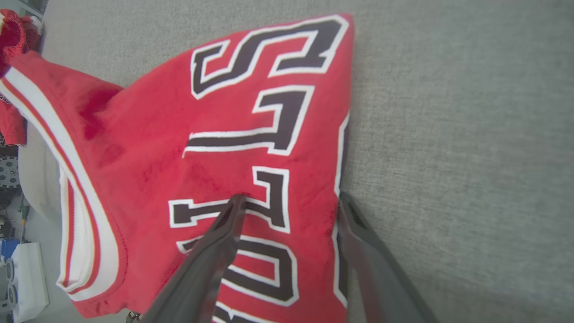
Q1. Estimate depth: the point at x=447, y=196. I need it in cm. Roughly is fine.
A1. 8 cm.

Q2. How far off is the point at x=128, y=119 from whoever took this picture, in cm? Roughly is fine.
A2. 13 cm.

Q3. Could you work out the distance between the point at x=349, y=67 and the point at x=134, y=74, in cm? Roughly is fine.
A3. 17 cm.

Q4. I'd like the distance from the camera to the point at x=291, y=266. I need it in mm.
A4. 92 mm.

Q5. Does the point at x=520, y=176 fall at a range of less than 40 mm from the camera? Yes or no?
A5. No.

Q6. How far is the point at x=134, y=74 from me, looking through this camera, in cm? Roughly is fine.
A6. 17 cm.

